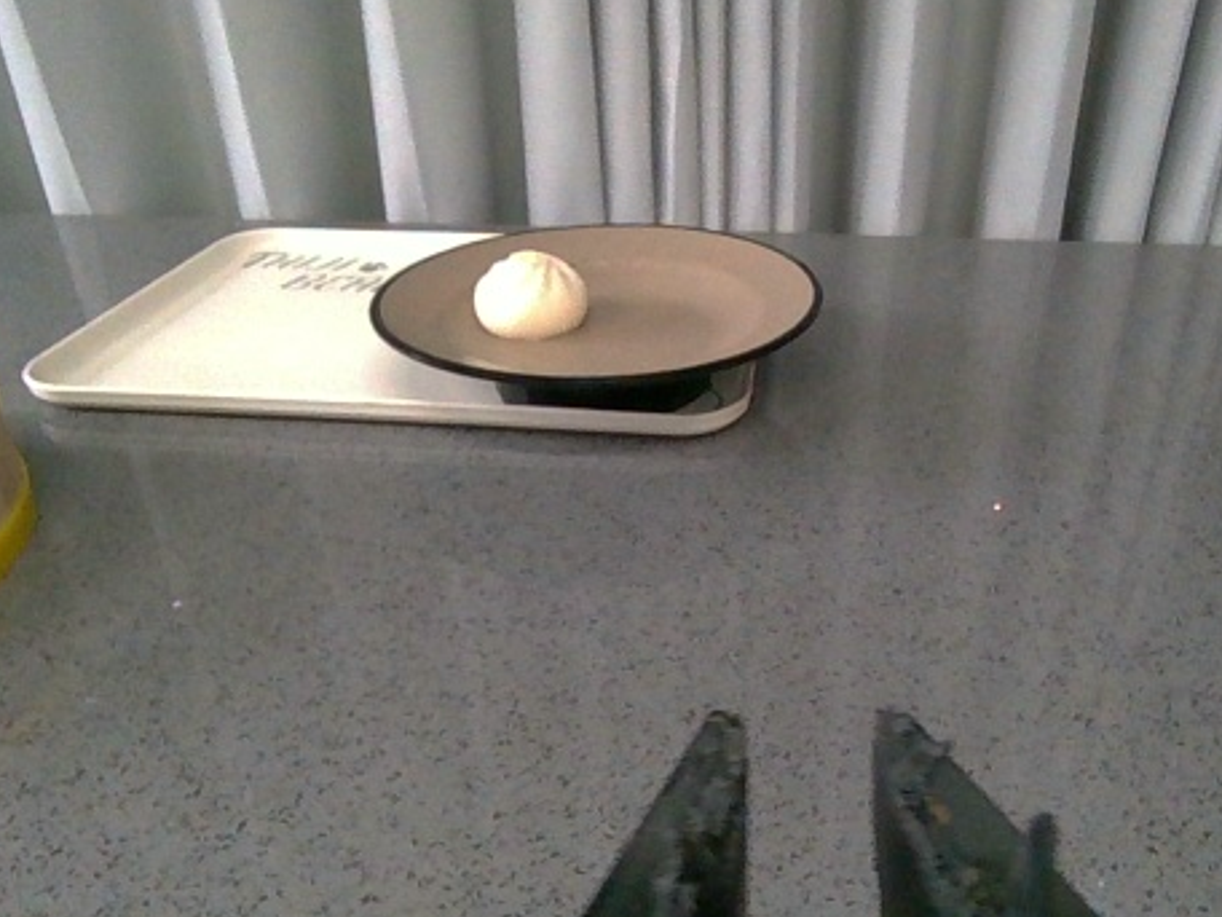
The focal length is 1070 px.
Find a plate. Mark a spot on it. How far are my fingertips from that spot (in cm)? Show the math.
Where the fingertips would meet: pixel (781, 741), depth ~ 10.0 cm
Plate: pixel (687, 301), depth ~ 58.3 cm
Forward = object depth - fingertip depth = 58.3 - 10.0 = 48.3 cm
Right of the fingertips ~ -1.4 cm
Down from the fingertips ~ -13.2 cm
Distance = sqrt(forward**2 + right**2 + down**2) = sqrt(48.3**2 + (-1.4)**2 + (-13.2)**2) = 50.1 cm
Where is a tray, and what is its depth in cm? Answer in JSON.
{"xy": [253, 328], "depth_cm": 62.3}
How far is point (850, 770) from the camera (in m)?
0.32
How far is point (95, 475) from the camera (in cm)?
48.1
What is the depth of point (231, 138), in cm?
78.7
